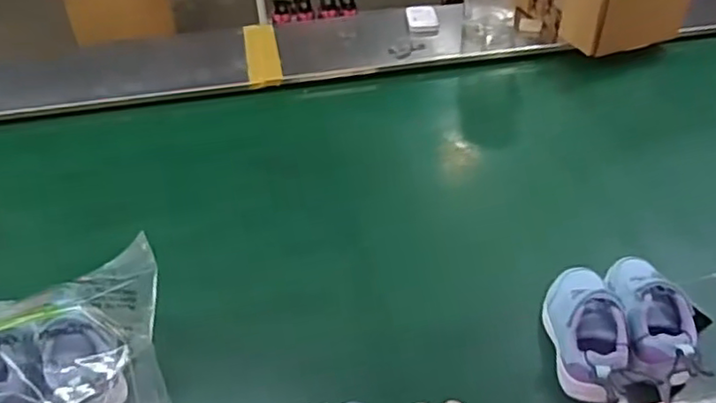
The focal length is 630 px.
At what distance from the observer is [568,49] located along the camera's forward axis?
113.1 cm

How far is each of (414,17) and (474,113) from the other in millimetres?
269

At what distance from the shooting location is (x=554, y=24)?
45.68 inches

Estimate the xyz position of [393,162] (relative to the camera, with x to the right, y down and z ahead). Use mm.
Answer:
(54, -58, 932)

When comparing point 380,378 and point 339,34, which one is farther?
point 339,34

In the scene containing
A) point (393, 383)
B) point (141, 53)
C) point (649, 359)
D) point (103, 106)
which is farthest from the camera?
point (141, 53)

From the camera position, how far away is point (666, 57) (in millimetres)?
1128

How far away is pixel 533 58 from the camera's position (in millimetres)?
1131

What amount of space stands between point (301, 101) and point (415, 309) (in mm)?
475

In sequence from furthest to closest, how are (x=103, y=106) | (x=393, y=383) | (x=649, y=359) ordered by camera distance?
(x=103, y=106) → (x=393, y=383) → (x=649, y=359)

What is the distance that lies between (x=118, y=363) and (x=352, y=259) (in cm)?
30.0

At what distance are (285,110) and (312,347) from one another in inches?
19.20

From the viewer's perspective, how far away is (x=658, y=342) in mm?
576

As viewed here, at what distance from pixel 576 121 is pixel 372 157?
348mm

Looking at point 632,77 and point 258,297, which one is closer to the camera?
point 258,297

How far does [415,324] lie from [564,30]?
682mm

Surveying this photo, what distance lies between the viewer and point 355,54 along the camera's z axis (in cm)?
113.3

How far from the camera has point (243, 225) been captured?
2.594ft

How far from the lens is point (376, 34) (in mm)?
1174

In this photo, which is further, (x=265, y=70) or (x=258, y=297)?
(x=265, y=70)

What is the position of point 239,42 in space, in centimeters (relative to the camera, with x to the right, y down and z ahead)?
(-21.7, -29.0, 116.4)

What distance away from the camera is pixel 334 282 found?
0.76 metres

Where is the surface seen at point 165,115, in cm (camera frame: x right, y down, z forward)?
(-31.0, -14.0, 103.3)
